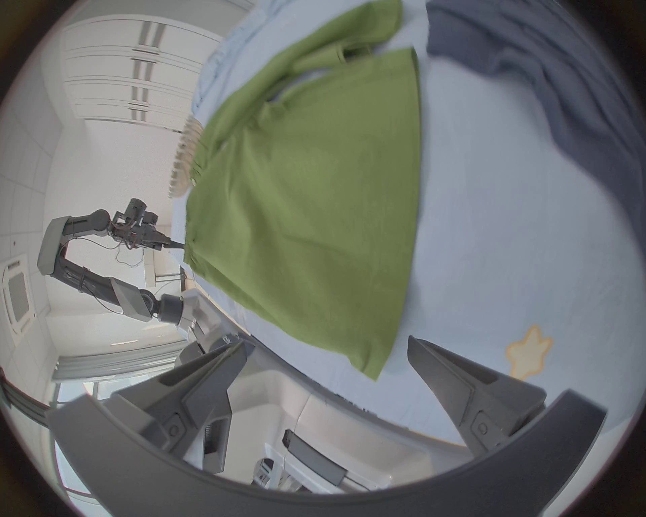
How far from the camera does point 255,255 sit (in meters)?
0.165

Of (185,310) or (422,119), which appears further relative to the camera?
(185,310)

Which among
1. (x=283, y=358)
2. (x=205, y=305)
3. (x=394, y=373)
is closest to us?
(x=394, y=373)

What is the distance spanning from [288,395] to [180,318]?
1.389 ft

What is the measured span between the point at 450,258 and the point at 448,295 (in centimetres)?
2.3

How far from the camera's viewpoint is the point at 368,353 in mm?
121

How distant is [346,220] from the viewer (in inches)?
5.02

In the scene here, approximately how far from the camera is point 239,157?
0.693ft

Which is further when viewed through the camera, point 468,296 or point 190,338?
point 190,338

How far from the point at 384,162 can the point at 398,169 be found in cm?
1.1

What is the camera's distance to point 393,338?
113mm

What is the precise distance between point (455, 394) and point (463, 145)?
13.4 cm

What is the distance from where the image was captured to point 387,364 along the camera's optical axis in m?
0.121

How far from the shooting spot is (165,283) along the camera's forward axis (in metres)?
2.579

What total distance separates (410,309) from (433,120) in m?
0.133

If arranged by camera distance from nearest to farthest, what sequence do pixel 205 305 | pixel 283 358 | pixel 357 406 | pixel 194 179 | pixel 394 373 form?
1. pixel 394 373
2. pixel 357 406
3. pixel 283 358
4. pixel 194 179
5. pixel 205 305

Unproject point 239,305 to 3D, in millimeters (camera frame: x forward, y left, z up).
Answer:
(254, 129, -73)

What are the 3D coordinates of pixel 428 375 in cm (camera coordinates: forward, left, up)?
(6.6, -5.1, -5.6)

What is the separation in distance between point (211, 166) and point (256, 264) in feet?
0.721

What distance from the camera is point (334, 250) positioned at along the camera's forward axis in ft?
0.437

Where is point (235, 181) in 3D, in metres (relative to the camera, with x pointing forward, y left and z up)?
(0.209, 0.117, 0.105)

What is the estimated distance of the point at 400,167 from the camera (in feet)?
0.330

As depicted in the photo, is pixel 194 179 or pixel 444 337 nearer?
pixel 444 337
